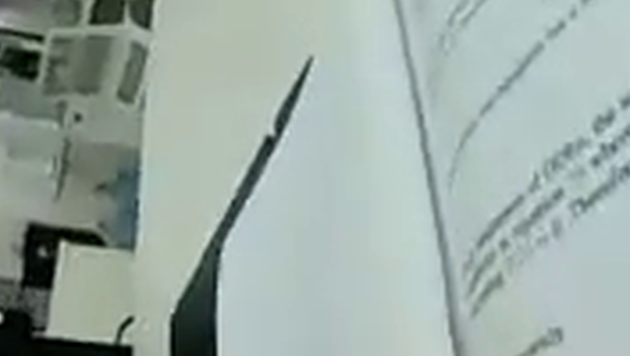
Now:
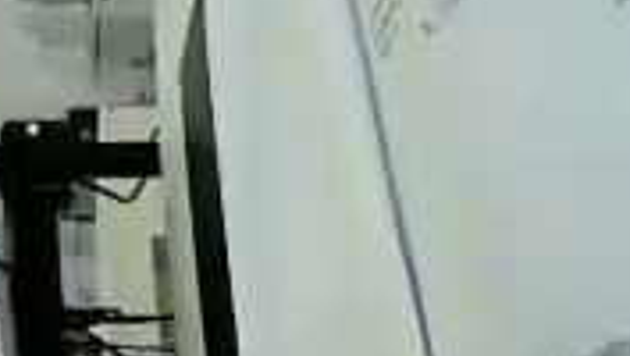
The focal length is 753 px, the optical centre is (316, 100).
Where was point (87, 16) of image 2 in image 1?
[57, 134]
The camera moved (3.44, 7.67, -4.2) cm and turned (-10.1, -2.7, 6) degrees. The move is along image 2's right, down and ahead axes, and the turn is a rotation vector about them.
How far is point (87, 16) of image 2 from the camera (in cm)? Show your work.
Same point in image 1: (57, 134)
Lens distortion: too large to triangulate
Depth by eye ≈ 372.7 cm
